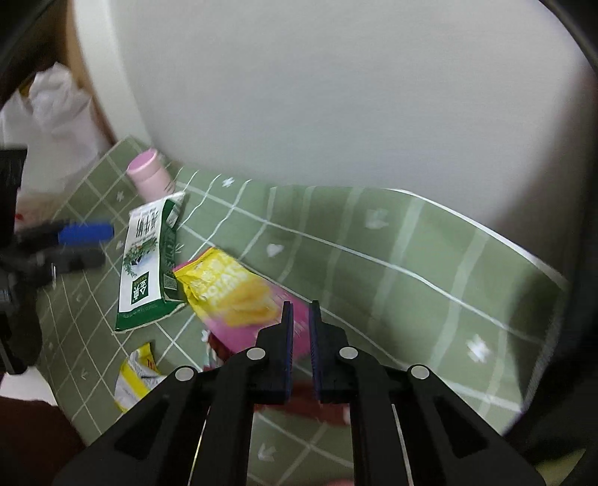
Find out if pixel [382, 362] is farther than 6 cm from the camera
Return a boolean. true
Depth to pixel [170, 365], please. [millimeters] roughly 159 mm
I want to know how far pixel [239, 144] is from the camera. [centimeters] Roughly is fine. roughly 22 cm
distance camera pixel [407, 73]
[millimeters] roughly 94 mm
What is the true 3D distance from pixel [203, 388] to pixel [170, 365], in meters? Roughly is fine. roughly 0.14 m
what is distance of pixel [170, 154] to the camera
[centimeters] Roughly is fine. roughly 31 cm
